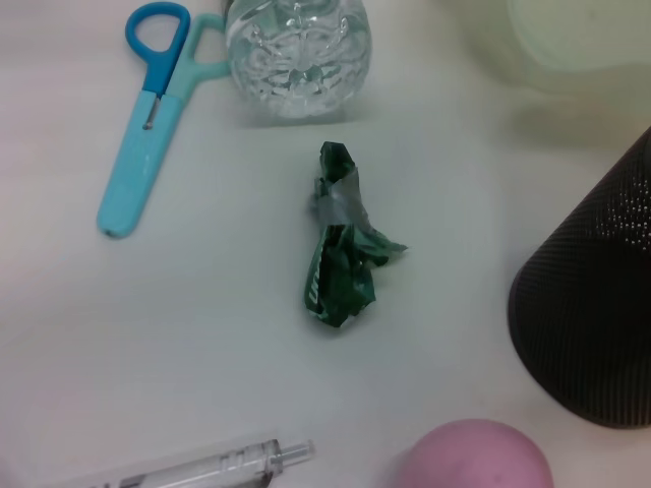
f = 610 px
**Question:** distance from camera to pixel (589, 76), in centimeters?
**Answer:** 31.7 cm from the camera.

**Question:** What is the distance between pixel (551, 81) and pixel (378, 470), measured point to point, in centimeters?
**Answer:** Just about 21.1 cm.

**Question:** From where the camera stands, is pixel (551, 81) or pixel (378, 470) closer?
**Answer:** Pixel (378, 470) is closer.

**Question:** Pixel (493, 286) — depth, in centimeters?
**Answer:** Depth: 25.2 cm.

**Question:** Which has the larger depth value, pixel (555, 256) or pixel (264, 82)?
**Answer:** That would be pixel (264, 82).

